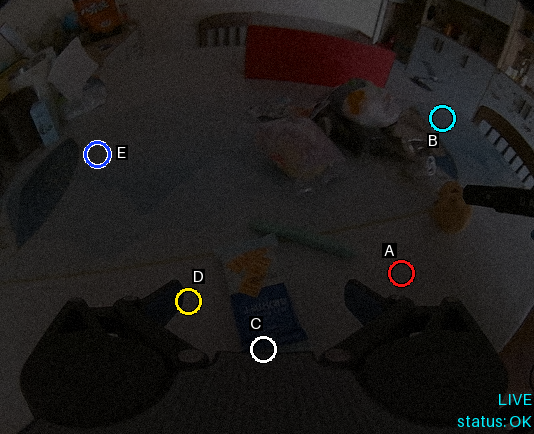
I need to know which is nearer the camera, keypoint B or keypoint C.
keypoint C
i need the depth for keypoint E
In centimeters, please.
27.9
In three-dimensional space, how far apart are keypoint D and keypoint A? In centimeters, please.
19.0
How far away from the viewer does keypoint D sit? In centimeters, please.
18.2
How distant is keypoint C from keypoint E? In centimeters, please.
31.5
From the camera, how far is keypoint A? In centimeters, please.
20.5
